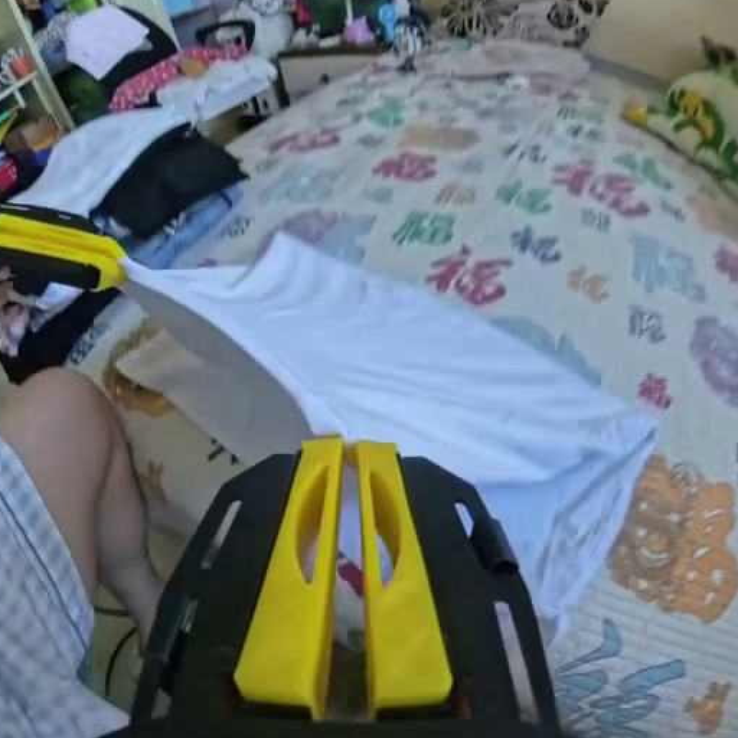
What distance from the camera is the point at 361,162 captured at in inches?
30.77

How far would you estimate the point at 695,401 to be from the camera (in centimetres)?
40.2

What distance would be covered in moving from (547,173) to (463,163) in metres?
0.161

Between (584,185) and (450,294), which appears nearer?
(450,294)

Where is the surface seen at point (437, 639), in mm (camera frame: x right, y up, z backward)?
(12, -45, -58)

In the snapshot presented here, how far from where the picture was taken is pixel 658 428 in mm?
385

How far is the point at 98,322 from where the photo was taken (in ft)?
1.873

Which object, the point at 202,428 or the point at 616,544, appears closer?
the point at 616,544

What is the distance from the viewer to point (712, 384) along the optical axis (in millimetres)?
416

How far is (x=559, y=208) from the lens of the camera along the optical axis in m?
0.636

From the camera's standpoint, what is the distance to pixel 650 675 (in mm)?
241

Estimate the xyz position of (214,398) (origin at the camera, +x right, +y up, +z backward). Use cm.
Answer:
(-17.8, -2.9, -44.8)

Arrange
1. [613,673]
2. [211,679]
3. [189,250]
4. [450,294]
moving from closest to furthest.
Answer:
1. [211,679]
2. [613,673]
3. [450,294]
4. [189,250]

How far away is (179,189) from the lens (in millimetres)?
542

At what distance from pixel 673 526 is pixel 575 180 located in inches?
25.45

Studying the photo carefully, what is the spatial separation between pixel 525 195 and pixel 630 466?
1.629ft

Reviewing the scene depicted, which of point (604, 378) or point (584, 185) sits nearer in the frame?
point (604, 378)

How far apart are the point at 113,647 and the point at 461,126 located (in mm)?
1435

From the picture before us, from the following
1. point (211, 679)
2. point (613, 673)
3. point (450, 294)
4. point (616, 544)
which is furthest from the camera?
point (450, 294)

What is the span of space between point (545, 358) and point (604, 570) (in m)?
0.234

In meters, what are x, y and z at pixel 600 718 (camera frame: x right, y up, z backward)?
(0.216, -0.294, -0.237)

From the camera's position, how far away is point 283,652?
5.5 centimetres

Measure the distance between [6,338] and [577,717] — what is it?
852 mm
